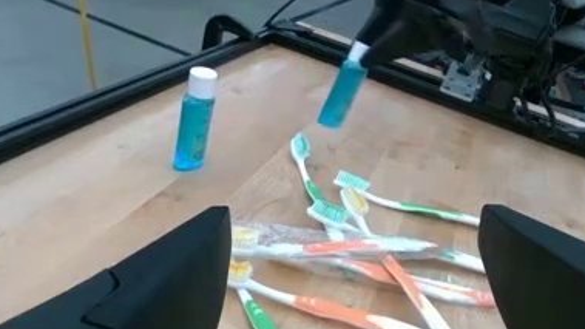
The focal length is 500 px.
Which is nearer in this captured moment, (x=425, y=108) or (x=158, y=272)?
(x=158, y=272)

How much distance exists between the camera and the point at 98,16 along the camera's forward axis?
3.243 meters

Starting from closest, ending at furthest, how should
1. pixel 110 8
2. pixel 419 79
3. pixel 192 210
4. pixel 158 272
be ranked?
pixel 158 272
pixel 192 210
pixel 419 79
pixel 110 8

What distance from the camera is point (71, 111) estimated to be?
1.514ft

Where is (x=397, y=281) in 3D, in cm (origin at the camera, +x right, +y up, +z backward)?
(7.7, -8.5, -36.7)

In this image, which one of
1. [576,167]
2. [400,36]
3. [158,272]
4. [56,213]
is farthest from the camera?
[576,167]

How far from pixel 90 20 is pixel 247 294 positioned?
3.252 meters

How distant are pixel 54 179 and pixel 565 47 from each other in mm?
1145

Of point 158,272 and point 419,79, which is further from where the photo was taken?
point 419,79

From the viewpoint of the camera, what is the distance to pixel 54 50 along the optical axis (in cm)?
263.3

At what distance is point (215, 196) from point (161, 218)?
54mm

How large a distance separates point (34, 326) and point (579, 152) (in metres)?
0.781

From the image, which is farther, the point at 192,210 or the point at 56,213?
the point at 192,210

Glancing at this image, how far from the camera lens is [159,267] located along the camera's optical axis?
77mm

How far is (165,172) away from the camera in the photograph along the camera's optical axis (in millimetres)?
439

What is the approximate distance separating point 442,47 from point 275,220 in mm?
226

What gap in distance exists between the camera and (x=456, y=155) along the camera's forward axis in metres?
0.610

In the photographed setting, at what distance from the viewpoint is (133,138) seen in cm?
47.3

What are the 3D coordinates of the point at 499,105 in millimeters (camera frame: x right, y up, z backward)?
(308, 87, -730)

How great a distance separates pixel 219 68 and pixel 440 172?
0.318m

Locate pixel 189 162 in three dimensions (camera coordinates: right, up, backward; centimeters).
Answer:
(-9.1, 0.2, -44.4)

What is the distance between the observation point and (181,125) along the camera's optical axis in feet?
1.415

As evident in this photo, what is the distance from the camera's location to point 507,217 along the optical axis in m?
0.097
